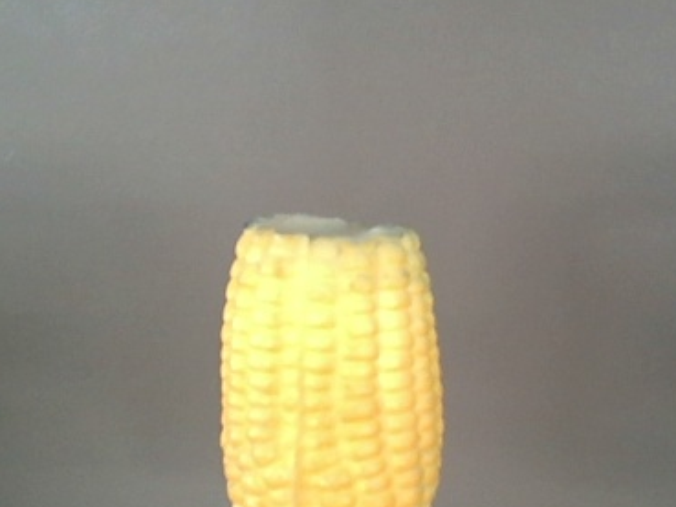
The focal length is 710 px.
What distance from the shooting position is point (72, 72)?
0.390 metres

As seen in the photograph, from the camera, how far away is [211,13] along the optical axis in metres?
0.372

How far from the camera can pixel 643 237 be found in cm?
37.2

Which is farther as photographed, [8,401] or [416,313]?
[8,401]

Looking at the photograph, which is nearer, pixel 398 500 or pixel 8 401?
pixel 398 500

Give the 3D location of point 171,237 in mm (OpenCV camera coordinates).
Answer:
(-93, -9, 407)

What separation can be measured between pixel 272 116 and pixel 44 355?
0.677 ft

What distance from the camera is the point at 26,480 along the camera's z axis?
0.469 metres

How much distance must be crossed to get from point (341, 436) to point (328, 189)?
27.1 centimetres

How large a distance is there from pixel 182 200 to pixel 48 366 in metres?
0.141

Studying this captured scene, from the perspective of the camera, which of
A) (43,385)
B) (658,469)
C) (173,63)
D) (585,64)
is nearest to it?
(585,64)

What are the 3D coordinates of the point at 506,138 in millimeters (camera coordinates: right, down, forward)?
(88, -59, 368)

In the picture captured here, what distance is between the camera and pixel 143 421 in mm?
444

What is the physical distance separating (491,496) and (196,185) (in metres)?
0.257

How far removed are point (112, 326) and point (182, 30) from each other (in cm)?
17.5

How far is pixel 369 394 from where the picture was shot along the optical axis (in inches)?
4.90

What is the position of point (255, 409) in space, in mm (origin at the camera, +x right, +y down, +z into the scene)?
(-15, 29, 130)

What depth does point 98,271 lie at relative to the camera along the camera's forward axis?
16.53 inches

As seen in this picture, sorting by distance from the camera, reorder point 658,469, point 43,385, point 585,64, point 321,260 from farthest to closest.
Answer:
point 43,385, point 658,469, point 585,64, point 321,260

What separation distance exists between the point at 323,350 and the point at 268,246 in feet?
0.074

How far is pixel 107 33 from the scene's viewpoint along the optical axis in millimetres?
382

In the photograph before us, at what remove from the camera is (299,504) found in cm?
12.7

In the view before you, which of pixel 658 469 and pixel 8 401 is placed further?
pixel 8 401
